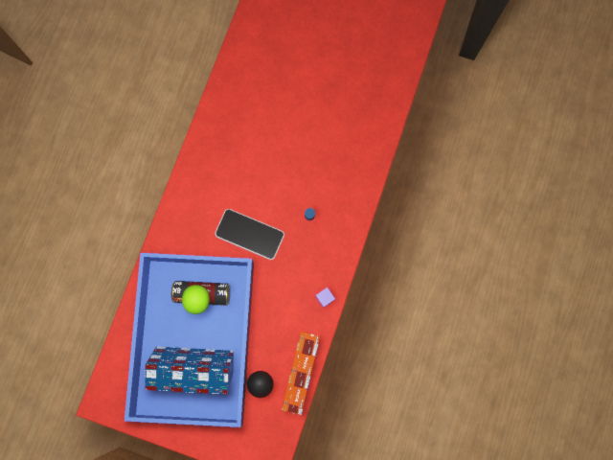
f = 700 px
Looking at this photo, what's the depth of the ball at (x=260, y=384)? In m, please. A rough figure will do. 1.6 metres
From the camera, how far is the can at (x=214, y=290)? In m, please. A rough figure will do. 1.6 metres
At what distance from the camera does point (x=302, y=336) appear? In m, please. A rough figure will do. 1.6 metres
